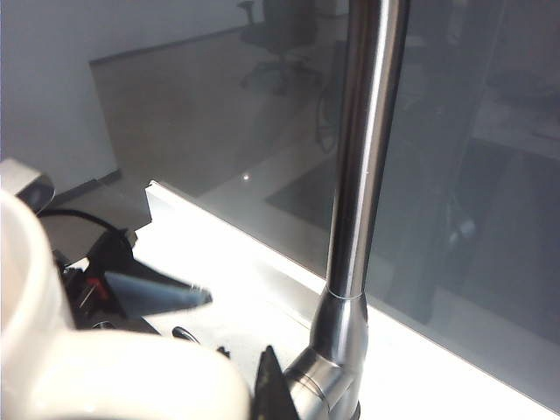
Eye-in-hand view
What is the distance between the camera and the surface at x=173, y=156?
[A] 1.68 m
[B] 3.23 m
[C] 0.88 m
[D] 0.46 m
D
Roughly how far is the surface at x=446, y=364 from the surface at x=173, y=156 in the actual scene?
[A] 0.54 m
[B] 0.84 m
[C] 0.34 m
C
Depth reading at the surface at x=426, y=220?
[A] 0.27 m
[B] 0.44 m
A
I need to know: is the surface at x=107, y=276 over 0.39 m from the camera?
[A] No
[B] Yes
A
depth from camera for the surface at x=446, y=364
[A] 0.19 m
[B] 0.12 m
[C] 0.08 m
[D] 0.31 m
D
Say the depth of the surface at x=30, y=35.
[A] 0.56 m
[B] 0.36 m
A
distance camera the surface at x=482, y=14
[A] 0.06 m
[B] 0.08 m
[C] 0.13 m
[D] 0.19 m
D
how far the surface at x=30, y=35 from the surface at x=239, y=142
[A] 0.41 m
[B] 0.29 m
A
